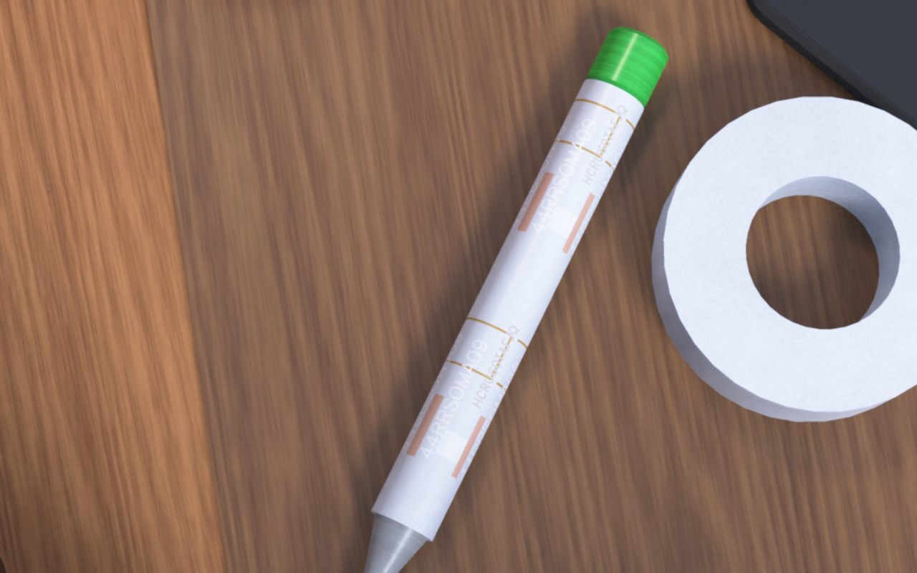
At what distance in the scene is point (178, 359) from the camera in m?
0.498

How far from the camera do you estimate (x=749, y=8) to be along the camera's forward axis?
0.514 meters

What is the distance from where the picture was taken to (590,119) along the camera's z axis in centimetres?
49.6

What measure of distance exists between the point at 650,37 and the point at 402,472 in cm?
10.5

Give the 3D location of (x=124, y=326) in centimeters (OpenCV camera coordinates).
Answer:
(-7.0, 0.8, 49.9)

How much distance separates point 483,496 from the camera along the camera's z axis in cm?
49.5

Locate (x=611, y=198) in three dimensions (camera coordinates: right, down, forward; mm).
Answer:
(33, -19, 507)

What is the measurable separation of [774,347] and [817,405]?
0.57 inches

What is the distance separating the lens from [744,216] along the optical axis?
48.9 centimetres

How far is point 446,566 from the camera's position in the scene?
493mm

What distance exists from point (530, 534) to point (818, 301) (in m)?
0.079

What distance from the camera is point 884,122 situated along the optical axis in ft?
1.619

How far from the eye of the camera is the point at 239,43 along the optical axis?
0.509m

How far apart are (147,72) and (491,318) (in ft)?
0.302
